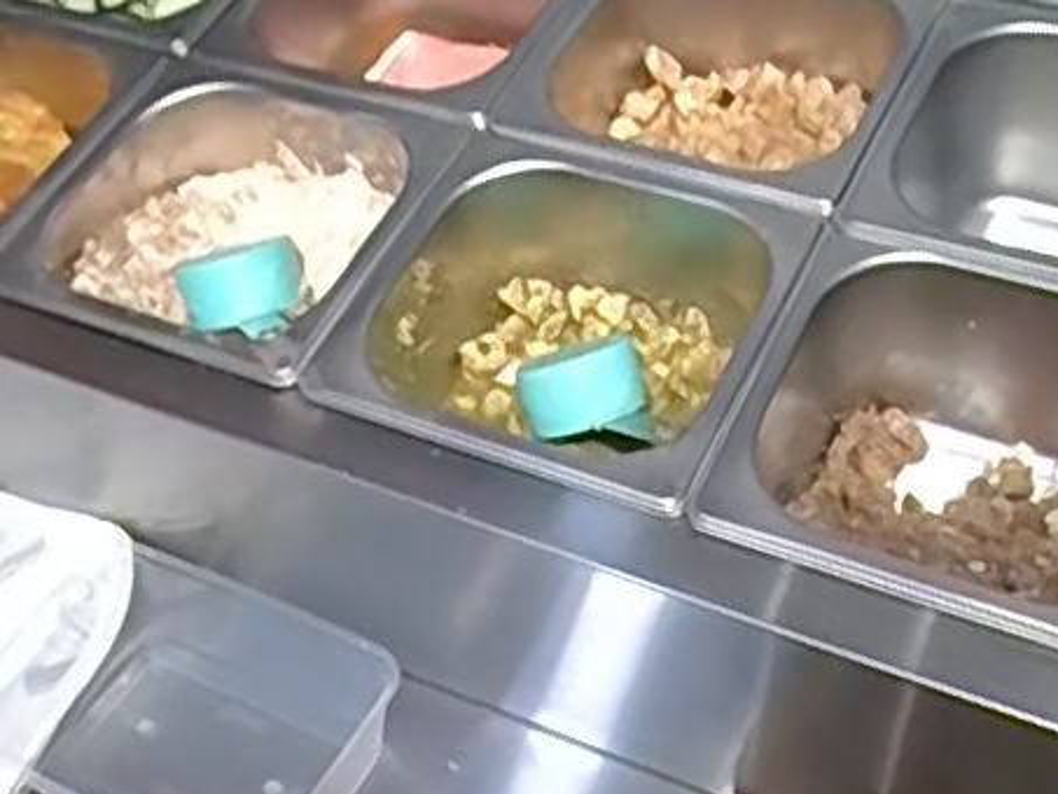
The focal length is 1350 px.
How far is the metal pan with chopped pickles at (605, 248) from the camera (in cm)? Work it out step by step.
Edge pixels: (302, 389), (816, 218)
True size: about 23.7 cm
Apparent size = sqrt((816 - 302)^2 + (389 - 218)^2) = 542 px
Depth = focal length * true size / apparent size = 1350 * 23.7 / 542 = 59.0 cm
